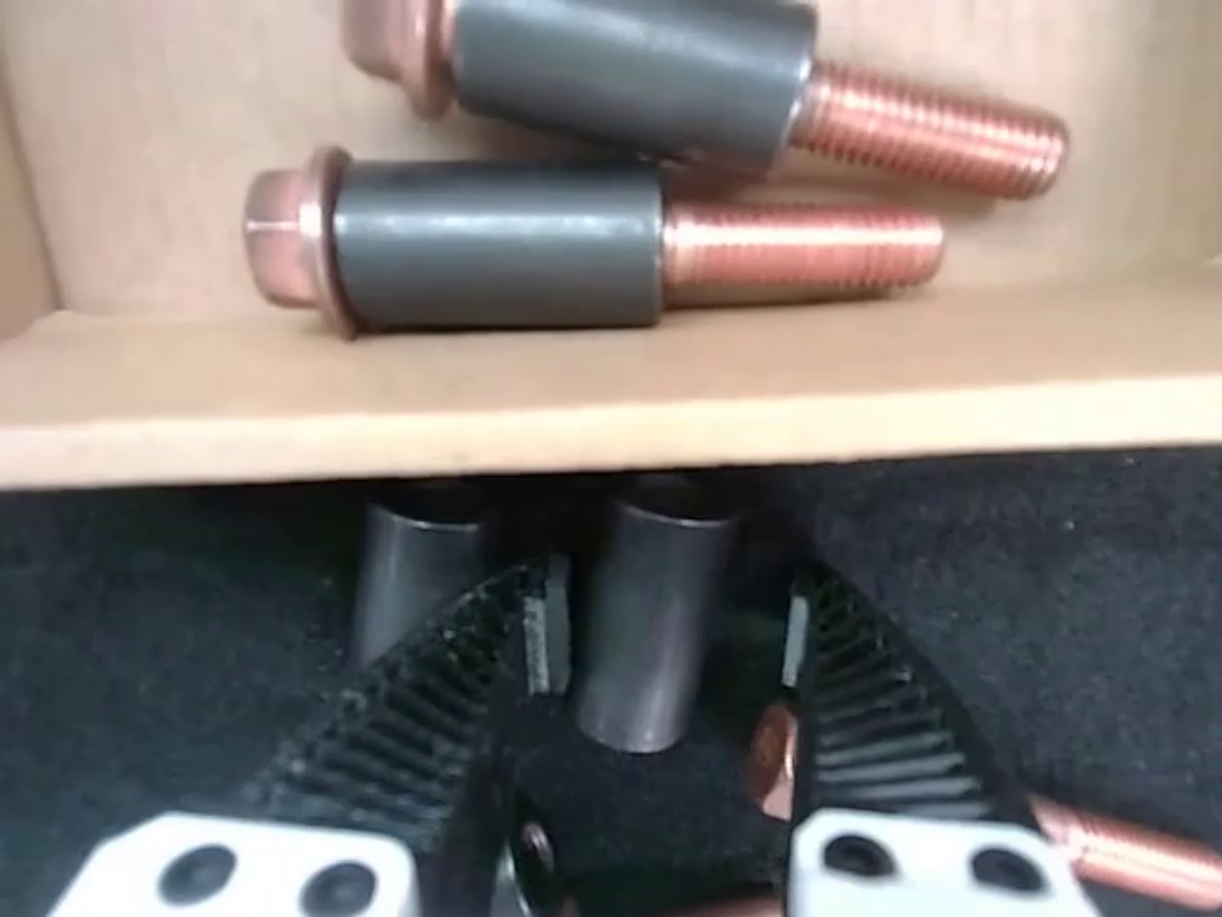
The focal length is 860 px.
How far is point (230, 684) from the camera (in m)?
0.142
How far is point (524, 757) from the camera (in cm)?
14.5
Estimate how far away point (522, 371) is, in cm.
9.0
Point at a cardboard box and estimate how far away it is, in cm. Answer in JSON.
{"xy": [575, 392], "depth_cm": 8.2}
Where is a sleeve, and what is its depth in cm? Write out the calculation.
Location: (650, 575)
Edges: (611, 748), (685, 477)
Size in the image = √((685 - 611)² + (748 - 477)²) = 281 px
Physical size ≈ 4.0 cm
Depth = focal length × physical size / size in the image = 860 × 4.0 / 281 = 12.2 cm
